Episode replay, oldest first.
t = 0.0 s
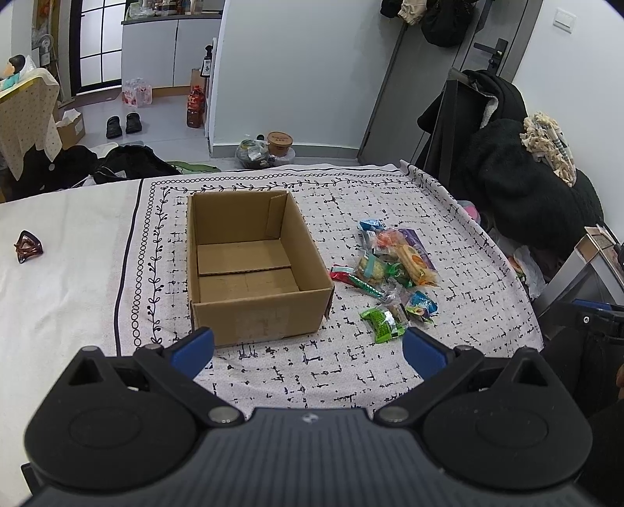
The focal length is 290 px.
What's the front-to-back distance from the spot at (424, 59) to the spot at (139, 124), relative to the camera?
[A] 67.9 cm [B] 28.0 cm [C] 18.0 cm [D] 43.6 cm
[D]
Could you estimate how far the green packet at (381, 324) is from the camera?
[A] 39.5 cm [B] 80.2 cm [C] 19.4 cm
[A]
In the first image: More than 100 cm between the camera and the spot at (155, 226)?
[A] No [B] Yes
[A]
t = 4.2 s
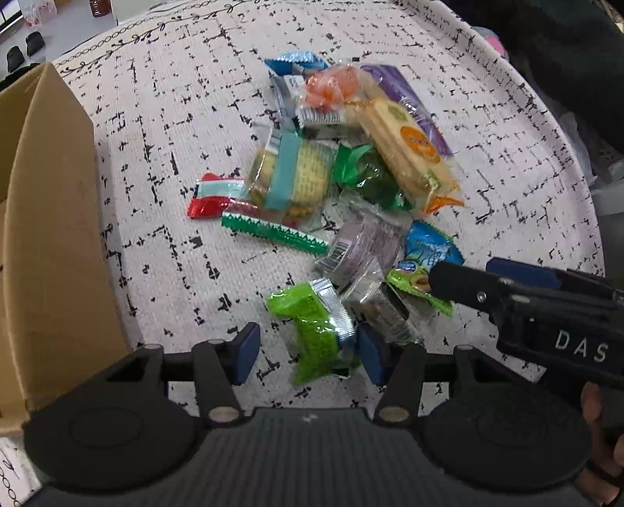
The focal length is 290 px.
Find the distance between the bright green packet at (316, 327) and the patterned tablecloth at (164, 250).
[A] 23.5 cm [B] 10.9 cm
[B]
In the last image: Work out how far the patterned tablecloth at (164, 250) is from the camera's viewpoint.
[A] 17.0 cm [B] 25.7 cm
[A]
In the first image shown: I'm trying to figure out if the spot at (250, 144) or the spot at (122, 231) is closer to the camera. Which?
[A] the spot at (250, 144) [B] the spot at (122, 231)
[B]
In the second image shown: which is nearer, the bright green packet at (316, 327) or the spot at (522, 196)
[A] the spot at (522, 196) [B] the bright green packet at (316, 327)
[B]
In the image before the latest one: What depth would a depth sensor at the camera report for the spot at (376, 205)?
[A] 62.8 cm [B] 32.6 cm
[A]
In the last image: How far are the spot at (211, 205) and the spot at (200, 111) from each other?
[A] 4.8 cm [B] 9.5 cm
[B]
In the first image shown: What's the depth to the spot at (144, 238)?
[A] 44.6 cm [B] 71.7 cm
[A]
